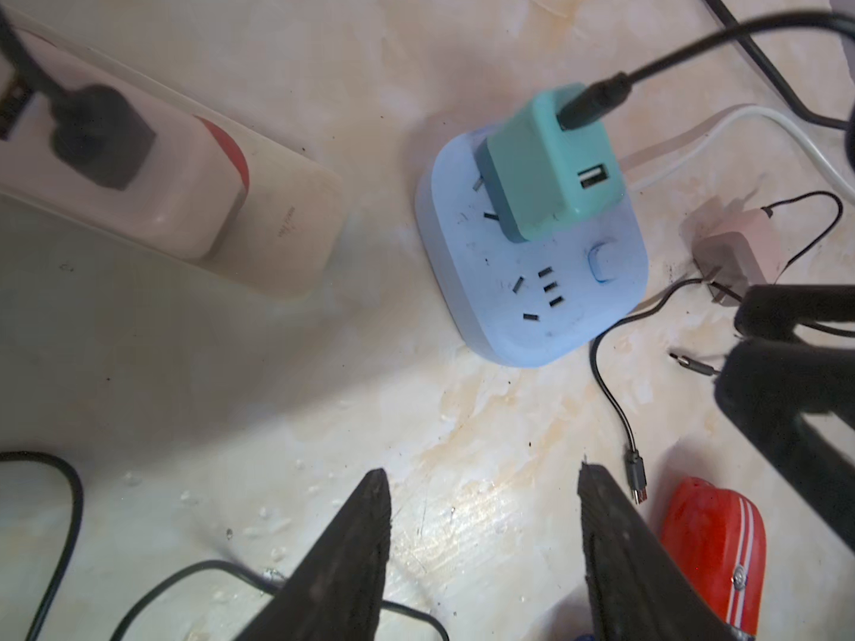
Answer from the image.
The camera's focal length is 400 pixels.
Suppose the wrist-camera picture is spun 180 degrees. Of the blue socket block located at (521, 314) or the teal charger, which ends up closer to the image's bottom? the teal charger
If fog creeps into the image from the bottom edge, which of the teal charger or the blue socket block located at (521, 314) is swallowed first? the blue socket block
